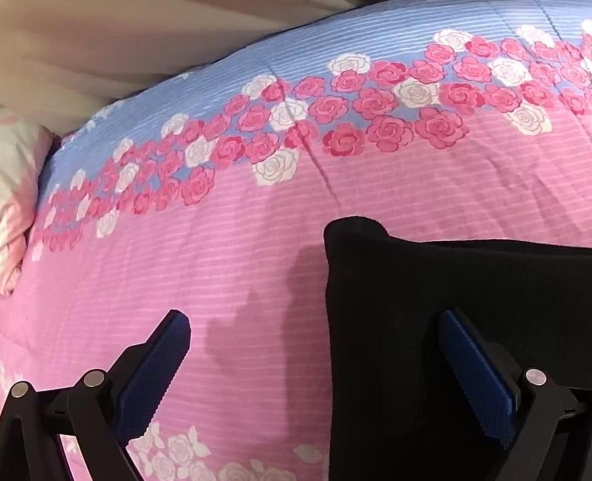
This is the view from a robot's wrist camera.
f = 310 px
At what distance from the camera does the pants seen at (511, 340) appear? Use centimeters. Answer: 10 centimeters.
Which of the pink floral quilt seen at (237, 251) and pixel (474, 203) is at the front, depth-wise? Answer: Pixel (474, 203).
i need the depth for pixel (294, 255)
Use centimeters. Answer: 18 centimeters.
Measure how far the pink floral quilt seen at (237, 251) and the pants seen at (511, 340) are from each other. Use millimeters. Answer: 164 millimeters.
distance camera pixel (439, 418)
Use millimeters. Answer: 96 millimeters.
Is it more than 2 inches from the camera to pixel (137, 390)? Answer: Yes.
